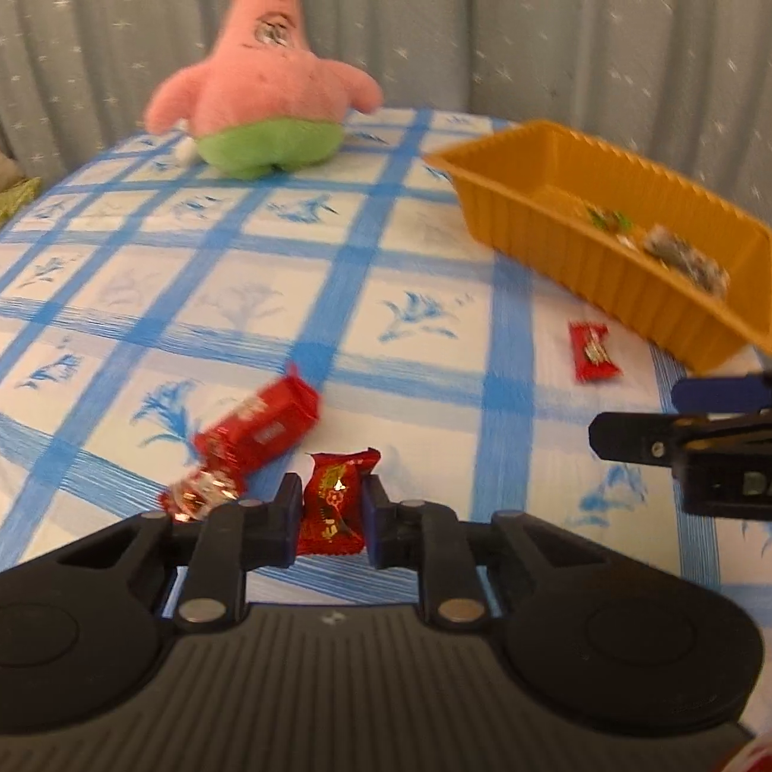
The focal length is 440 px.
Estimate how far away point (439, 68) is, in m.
0.526
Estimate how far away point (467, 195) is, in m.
0.286
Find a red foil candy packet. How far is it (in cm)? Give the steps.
Pixel: (330, 529)
Edge pixels: (327, 554), (345, 455)
Size in pixels = sqrt((345 - 327)**2 + (554 - 455)**2) = 101 px
Real size ~ 3.5 cm
Distance = focal length * real size / size in pixels = 440 * 3.5 / 101 = 15.2 cm
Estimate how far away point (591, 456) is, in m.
0.198
